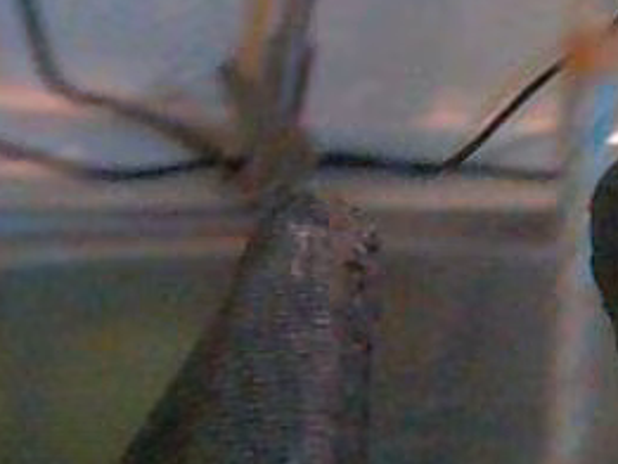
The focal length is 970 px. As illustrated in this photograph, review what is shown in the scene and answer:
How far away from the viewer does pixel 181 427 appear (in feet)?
0.224

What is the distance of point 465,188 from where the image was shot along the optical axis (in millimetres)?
595

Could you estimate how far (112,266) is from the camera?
1.462 ft

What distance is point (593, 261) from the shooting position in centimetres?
9.5

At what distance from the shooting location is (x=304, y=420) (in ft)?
0.220

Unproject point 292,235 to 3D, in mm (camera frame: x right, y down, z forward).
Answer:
(-1, 0, 86)

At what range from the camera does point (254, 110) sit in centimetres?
46.0

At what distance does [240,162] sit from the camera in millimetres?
529

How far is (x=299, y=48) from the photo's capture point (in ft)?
1.619

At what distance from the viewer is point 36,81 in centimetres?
49.3

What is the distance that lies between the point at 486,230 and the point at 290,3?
0.559 feet

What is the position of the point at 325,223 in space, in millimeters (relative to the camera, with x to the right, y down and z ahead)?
(2, -1, 89)

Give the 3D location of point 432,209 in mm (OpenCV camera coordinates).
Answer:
(72, -12, 553)
